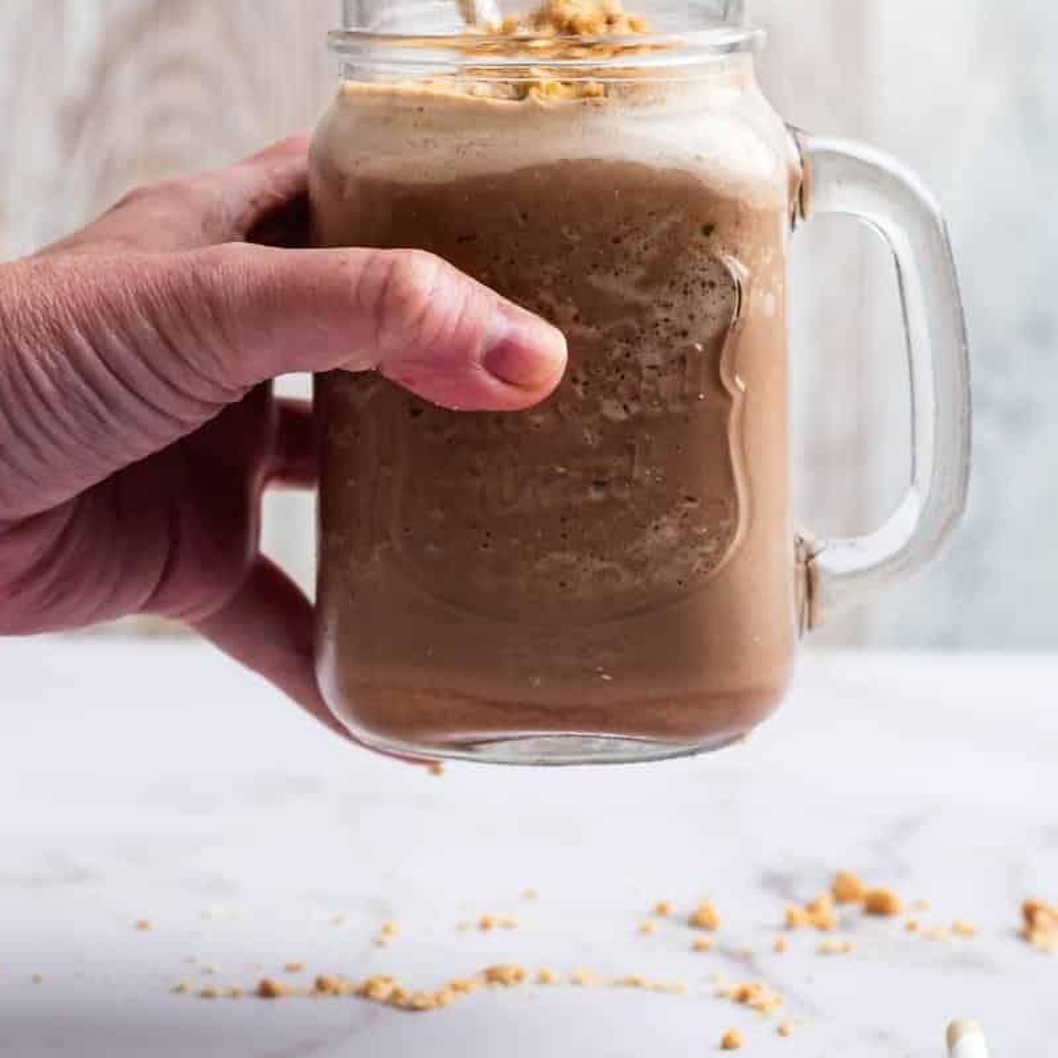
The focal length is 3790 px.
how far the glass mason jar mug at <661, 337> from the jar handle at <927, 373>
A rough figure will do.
3 in.
